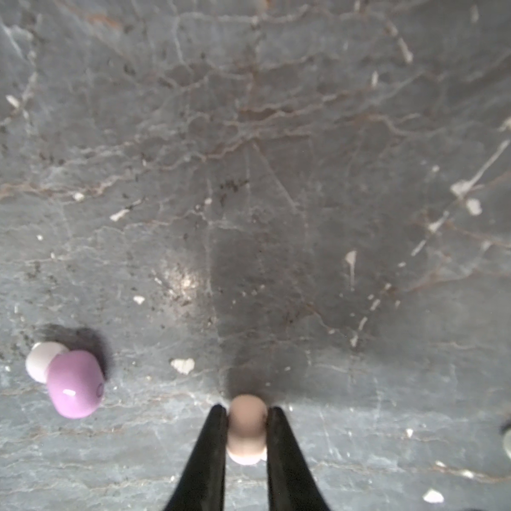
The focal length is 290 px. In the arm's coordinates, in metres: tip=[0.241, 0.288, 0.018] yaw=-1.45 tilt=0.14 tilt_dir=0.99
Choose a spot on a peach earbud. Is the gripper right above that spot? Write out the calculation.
Peach earbud: pixel (245, 413)
Spot straight below the gripper: (246, 412)
Error right in the image ~ 0.000 m
Error up in the image ~ -0.001 m
Image right, in the arm's axes = (cos(yaw), sin(yaw)) = (cos(-1.45), sin(-1.45)) = (0.121, -0.993)
Image up, in the arm's axes = (-sin(yaw), cos(yaw)) = (0.993, 0.121)
Move = error right * image right + error up * image up = 0.000 * (0.121, -0.993) + (-0.001) * (0.993, 0.121) = (-0.001, 0.000) m
Target = tip + move = (0.241, 0.288) + (-0.001, 0.000) = (0.240, 0.288) m
Distance to move = sqrt((-0.001)**2 + 0.000**2) = 0.001 m
Lined up (within 0.02 m)? 0.001 < 0.02, so yes
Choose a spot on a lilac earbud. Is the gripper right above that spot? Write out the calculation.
Lilac earbud: pixel (73, 384)
Spot straight below the gripper: (246, 412)
Error right in the image ~ -0.055 m
Error up in the image ~ 0.013 m
Image right, in the arm's axes = (cos(yaw), sin(yaw)) = (cos(-1.45), sin(-1.45)) = (0.121, -0.993)
Image up, in the arm's axes = (-sin(yaw), cos(yaw)) = (0.993, 0.121)
Move = error right * image right + error up * image up = -0.055 * (0.121, -0.993) + 0.013 * (0.993, 0.121) = (0.006, 0.056) m
Target = tip + move = (0.241, 0.288) + (0.006, 0.056) = (0.247, 0.344) m
Distance to move = sqrt(0.006**2 + 0.056**2) = 0.056 m
Lined up (within 0.02 m)? 0.056 >= 0.02, so no
